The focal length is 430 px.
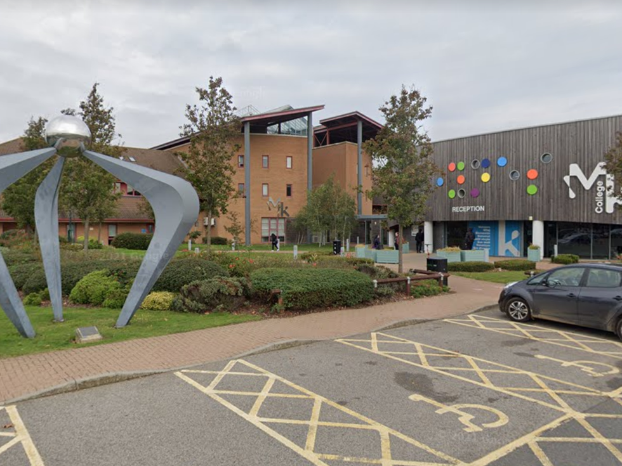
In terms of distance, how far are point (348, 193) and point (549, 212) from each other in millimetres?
18129

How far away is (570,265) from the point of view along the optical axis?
30.9ft

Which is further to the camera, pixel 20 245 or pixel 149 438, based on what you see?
pixel 20 245

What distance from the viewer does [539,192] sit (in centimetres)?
2782

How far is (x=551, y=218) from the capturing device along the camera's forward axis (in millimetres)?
27216

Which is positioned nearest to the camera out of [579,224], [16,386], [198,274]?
[16,386]

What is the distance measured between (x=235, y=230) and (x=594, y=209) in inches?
848

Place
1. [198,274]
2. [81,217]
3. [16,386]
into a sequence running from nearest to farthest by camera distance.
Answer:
1. [16,386]
2. [198,274]
3. [81,217]

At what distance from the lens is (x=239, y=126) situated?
75.0 feet

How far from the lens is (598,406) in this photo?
208 inches

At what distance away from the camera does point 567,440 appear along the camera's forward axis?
4383 mm

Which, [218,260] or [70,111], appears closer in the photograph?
[218,260]

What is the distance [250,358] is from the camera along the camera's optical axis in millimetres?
6959

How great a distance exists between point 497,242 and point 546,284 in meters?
22.6

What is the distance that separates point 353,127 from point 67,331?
4226 centimetres

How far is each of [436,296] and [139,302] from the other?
8.88 m

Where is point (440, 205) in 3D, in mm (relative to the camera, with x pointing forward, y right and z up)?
(32430, 9661, 2091)

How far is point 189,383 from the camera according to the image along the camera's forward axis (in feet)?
18.8

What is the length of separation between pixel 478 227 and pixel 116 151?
24.6 m

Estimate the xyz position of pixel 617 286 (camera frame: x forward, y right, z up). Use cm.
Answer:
(840, 580, -101)

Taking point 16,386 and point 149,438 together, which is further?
point 16,386

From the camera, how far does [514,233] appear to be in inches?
1174

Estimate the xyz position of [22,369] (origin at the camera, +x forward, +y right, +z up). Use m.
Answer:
(5.99, -4.18, -1.99)
